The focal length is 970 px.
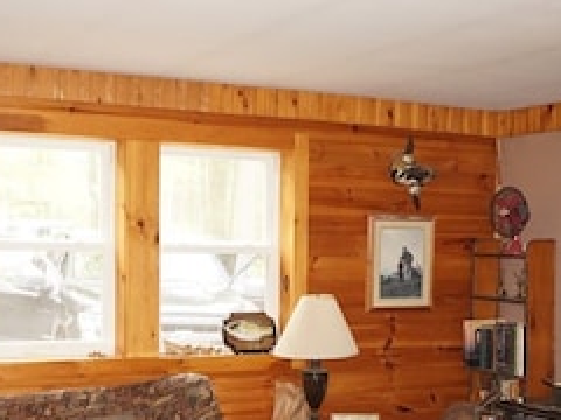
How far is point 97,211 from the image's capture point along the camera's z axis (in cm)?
502

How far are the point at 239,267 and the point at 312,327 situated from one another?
827 mm

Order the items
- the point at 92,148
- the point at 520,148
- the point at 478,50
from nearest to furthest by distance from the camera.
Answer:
the point at 478,50 → the point at 92,148 → the point at 520,148

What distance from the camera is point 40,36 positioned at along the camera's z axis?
3.97m

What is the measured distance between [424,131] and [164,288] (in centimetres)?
177

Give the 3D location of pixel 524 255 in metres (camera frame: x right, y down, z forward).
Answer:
(1.39, 0.27, 5.62)

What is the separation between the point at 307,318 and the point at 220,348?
67 centimetres

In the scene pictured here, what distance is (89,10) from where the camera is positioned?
3565 millimetres

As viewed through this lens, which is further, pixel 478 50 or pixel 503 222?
pixel 503 222

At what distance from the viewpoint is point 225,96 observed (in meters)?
5.09

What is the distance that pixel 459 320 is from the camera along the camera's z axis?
19.4ft

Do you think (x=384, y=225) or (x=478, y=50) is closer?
(x=478, y=50)

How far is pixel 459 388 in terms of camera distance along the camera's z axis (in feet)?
19.2

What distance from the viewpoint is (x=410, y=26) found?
3799 mm

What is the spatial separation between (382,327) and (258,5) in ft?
8.67

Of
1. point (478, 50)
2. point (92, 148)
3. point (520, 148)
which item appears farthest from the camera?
point (520, 148)

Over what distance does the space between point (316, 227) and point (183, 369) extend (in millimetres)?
1104

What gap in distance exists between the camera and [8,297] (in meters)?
4.80

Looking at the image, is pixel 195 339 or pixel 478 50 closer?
pixel 478 50

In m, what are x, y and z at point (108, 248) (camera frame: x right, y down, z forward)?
(-0.89, 0.20, 5.00)

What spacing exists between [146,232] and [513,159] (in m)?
2.32

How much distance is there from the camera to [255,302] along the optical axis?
550 centimetres

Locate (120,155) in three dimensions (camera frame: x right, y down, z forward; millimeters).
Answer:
(-820, -278, 4967)
